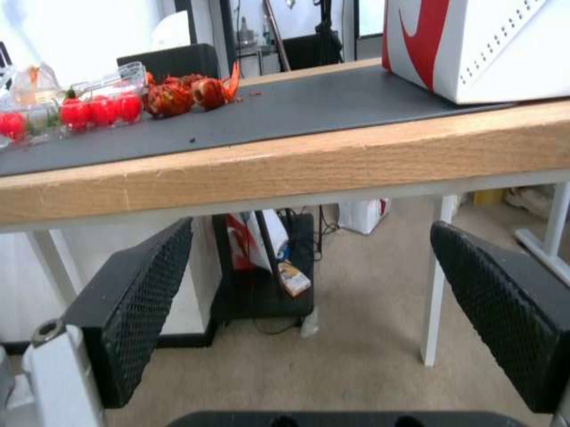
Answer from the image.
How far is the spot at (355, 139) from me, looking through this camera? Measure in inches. 6.8 inches
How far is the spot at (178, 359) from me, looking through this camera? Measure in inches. 44.7 inches
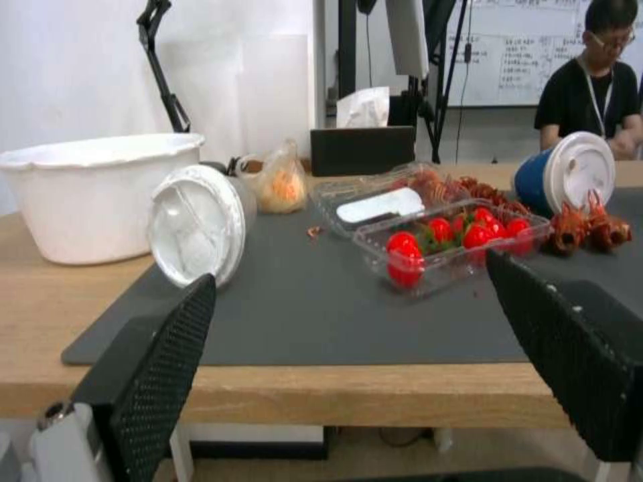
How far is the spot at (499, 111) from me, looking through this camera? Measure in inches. 103.8 inches
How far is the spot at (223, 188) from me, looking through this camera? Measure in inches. 11.6 inches
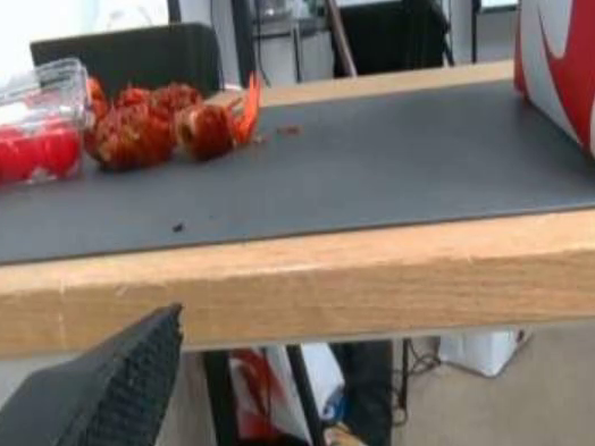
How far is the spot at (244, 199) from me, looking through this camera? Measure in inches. 11.4 inches
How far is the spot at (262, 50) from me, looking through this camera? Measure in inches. 75.9 inches
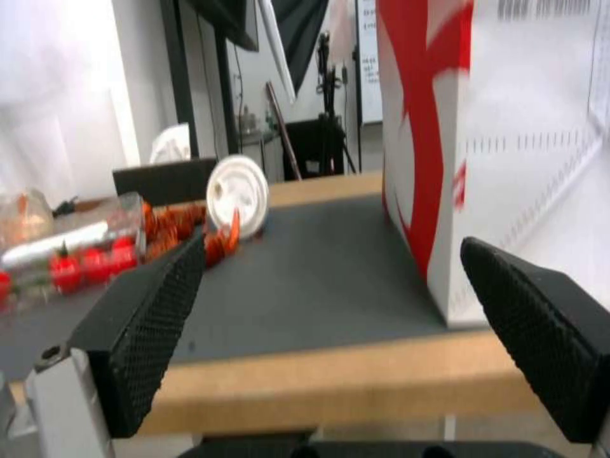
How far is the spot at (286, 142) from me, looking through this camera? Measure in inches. 104.5 inches
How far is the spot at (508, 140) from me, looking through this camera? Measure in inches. 7.0 inches
